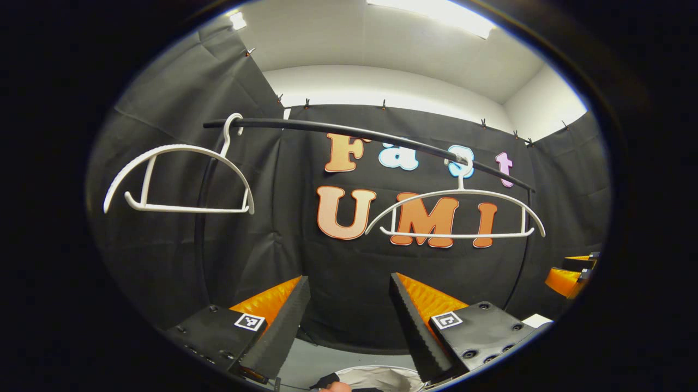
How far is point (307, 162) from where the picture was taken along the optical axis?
1.044 m

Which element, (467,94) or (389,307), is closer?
(389,307)

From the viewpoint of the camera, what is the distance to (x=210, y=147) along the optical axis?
0.483 m

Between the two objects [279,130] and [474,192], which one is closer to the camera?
[474,192]

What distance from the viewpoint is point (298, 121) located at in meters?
0.261

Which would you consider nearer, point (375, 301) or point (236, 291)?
point (236, 291)

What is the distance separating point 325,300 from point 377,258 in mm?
437

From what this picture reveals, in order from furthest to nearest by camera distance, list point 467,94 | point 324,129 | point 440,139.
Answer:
point 467,94 > point 440,139 > point 324,129

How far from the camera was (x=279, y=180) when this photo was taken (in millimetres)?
1026

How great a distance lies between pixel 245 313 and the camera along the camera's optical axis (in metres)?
0.069

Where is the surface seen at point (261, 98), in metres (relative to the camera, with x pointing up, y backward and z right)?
(0.646, -0.754, -0.496)

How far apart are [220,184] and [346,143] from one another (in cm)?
75.8

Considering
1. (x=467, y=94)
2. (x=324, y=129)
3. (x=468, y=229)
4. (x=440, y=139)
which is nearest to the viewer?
(x=324, y=129)

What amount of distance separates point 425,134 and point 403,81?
42.14 inches

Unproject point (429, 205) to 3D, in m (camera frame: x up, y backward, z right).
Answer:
(-0.042, -0.855, 0.428)

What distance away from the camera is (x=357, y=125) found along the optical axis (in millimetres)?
1049

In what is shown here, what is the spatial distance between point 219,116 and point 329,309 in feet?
4.125

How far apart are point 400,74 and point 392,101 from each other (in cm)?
92.2

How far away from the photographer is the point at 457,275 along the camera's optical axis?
2.482ft

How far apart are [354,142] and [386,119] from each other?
295 mm

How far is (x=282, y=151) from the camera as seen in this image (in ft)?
3.493

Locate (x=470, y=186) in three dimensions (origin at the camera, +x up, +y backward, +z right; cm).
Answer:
(7.3, -84.2, 71.8)

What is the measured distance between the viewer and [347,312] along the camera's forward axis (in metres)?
0.826
